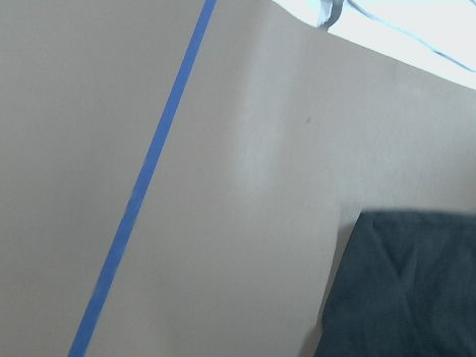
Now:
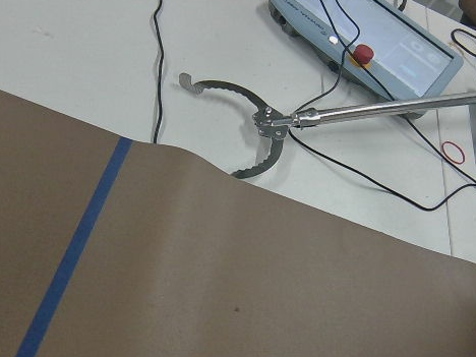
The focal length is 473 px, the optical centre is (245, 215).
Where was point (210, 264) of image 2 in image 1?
[287, 87]
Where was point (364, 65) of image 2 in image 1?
out of view
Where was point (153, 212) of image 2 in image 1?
[240, 45]
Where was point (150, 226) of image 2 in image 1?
[239, 56]
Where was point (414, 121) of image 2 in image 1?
out of view
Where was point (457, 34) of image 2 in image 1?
out of view
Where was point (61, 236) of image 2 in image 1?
[174, 60]
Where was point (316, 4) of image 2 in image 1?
out of view
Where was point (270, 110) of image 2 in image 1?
out of view
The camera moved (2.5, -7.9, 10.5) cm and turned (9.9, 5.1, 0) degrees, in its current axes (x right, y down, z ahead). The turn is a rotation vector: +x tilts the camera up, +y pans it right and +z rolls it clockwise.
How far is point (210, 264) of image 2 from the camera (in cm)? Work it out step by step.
Match in image 1: (287, 87)
Lens distortion: small
Without the rotation = (287, 87) rotated by (-9.9, -5.1, 0) degrees = (244, 172)
Shift in y = 172 - 264 = -92 px
Pixels from centre = 172 - 215 = -43 px
Depth = (focal length × move down - pixels from centre × move ahead) / shift = (473 × (-7.9) - (-43) × 10.5) / (-92) = (-3736.7 - (-451.5)) / (-92) = -3285.2 / (-92) = 35.7 cm
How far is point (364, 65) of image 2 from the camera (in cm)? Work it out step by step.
Match in image 1: out of view, so can't triangulate
Estimated depth ≈ 70.1 cm
